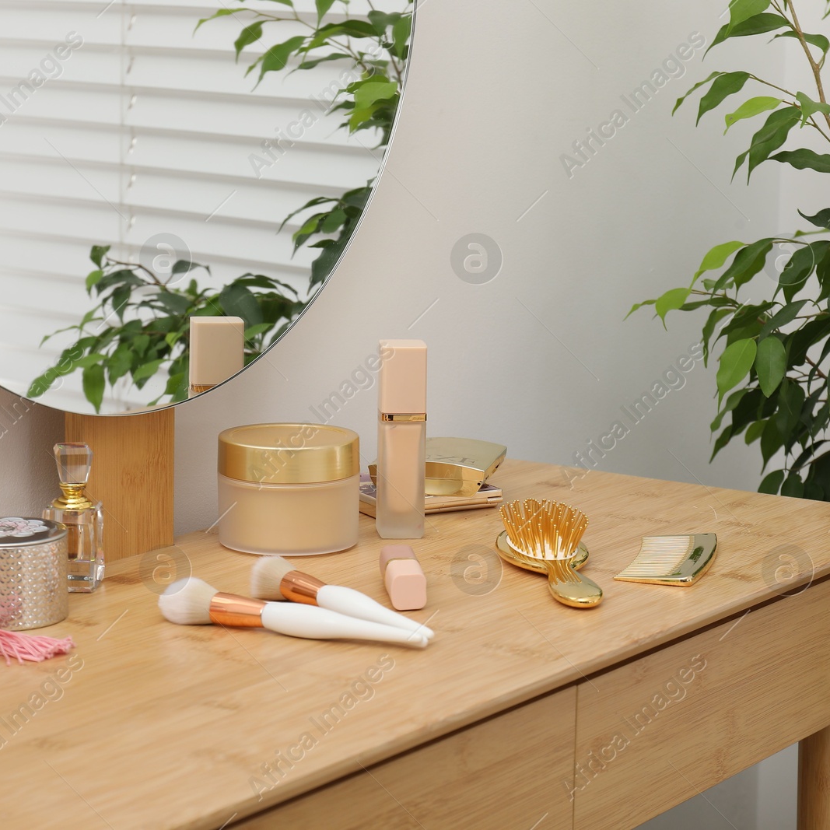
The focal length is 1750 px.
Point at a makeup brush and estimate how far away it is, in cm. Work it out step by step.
Location: (271, 616)
Opposite edges: (157, 599), (429, 641)
Size in the image = sqrt((429 - 157)**2 + (641 - 599)**2) = 275 px
Actual size ~ 14.8 cm
Depth = focal length * actual size / size in the image = 1750 * 14.8 / 275 = 94.2 cm
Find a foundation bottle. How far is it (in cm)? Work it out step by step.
Location: (400, 439)
Opposite edges: (400, 537), (402, 340)
Size in the image = sqrt((402 - 400)**2 + (537 - 340)**2) = 197 px
Actual size ~ 12.6 cm
Depth = focal length * actual size / size in the image = 1750 * 12.6 / 197 = 111.9 cm
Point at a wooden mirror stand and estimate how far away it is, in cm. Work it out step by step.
Location: (131, 477)
Opposite edges: (120, 416), (145, 551)
Size in the image = sqrt((145 - 120)**2 + (551 - 416)**2) = 137 px
Actual size ~ 8.6 cm
Depth = focal length * actual size / size in the image = 1750 * 8.6 / 137 = 109.9 cm
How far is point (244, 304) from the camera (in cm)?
116.2
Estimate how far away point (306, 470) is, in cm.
107.0
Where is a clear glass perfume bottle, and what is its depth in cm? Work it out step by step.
Location: (78, 518)
Opposite edges: (69, 443), (89, 593)
Size in the image = sqrt((89 - 69)**2 + (593 - 443)**2) = 151 px
Actual size ~ 8.7 cm
Depth = focal length * actual size / size in the image = 1750 * 8.7 / 151 = 100.8 cm
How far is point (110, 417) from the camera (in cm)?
107.9
